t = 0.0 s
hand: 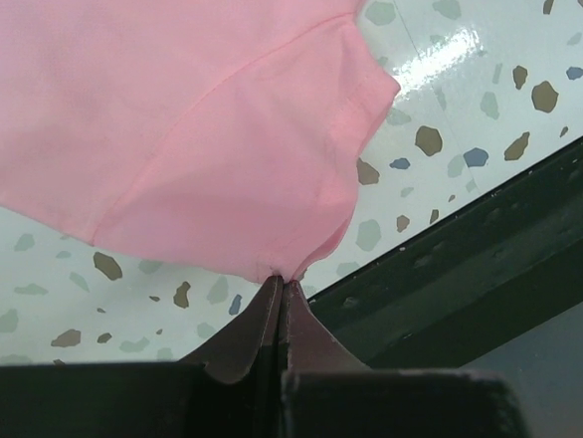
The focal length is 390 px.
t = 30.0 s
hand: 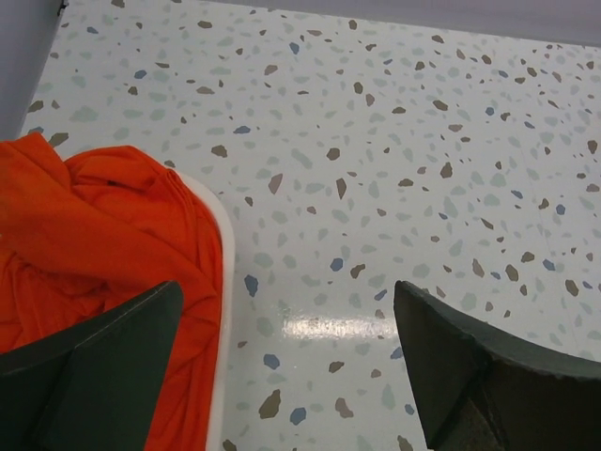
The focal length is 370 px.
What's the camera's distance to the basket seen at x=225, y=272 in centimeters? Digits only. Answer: 26.7
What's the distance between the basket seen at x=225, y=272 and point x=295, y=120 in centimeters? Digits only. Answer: 24.2
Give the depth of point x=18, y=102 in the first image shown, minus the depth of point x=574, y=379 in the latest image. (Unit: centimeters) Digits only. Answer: 14.3
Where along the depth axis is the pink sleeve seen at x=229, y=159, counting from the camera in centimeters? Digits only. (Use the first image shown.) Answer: 21.0
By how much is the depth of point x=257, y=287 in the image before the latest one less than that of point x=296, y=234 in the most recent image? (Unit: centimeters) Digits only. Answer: 13.7
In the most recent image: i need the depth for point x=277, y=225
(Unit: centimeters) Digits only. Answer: 38.4
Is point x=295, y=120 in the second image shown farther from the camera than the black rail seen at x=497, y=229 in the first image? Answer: Yes
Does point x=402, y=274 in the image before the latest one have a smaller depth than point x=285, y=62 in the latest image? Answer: Yes
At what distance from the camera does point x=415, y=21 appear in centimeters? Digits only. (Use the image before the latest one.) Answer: 19.6
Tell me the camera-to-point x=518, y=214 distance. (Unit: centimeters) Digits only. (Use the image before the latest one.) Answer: 23.8
